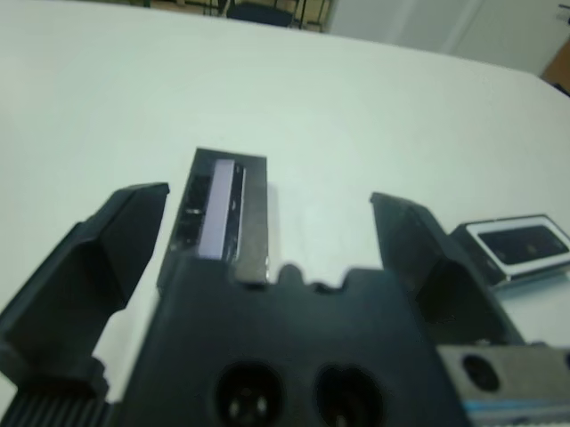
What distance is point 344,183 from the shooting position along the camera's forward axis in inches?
9.54

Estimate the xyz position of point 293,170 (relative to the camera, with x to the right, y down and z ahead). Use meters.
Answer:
(0.022, -0.041, 0.242)

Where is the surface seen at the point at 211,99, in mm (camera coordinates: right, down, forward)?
(-66, -133, 303)

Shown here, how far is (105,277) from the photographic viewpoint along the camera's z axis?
77 millimetres

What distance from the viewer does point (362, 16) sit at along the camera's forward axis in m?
2.330

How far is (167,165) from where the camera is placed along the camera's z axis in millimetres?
217

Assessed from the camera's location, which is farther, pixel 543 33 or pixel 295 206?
pixel 543 33

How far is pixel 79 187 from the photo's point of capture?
18.7 centimetres

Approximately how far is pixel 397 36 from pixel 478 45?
698 mm

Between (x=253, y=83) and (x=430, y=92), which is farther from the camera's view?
(x=430, y=92)

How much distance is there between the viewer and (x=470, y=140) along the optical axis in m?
0.347

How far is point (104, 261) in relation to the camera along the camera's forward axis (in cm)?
7.5

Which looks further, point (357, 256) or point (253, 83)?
point (253, 83)

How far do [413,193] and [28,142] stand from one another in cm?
33.5

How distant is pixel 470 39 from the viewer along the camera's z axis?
2343mm

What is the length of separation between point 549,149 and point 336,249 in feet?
1.441

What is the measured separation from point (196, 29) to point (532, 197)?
1.779 feet
